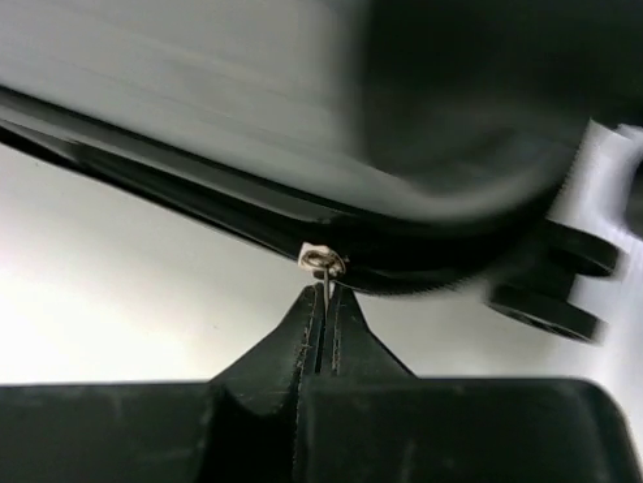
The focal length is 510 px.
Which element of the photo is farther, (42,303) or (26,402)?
(42,303)

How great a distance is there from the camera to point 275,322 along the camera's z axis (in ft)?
0.896

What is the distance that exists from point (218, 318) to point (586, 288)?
195 millimetres

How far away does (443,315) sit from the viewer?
26.3cm

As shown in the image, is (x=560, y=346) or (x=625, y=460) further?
(x=560, y=346)

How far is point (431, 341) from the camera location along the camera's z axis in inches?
10.27

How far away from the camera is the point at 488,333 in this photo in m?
0.260

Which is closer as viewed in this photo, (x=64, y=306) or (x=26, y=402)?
(x=26, y=402)

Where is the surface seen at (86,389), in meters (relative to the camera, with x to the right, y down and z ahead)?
(-0.015, 0.010, 0.034)

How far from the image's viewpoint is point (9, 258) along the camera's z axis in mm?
303

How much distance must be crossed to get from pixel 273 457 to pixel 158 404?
20mm

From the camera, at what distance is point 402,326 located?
0.865 feet

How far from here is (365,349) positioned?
0.096m

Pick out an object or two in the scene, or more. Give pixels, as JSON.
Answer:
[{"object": "grey shell", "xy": [156, 46]}]

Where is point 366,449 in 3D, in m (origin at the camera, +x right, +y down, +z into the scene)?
(0.003, 0.012, 0.030)

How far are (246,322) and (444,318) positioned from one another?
0.347 feet

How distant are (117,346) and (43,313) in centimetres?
5.0

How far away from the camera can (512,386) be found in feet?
0.107
